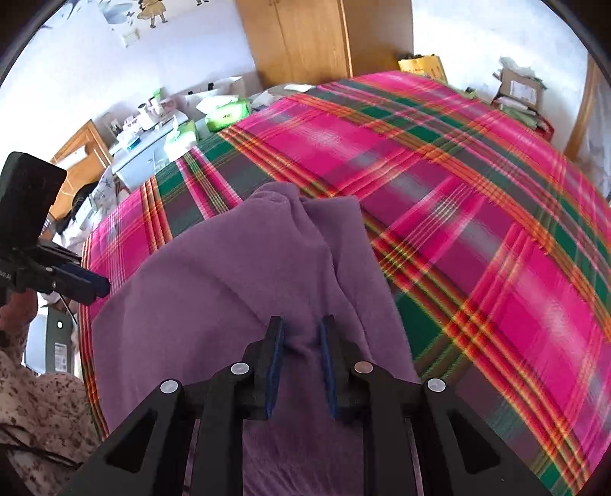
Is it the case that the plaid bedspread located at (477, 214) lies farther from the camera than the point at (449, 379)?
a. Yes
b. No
a

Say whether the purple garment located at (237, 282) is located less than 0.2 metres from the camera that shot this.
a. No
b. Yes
b

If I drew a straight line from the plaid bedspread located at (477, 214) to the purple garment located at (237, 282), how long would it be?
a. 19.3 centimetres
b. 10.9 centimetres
a

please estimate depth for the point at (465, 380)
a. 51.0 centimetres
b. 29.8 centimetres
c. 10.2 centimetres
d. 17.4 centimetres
c

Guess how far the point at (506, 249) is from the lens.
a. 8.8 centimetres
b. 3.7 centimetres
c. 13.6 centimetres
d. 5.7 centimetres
c

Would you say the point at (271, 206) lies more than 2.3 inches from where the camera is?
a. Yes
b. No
a

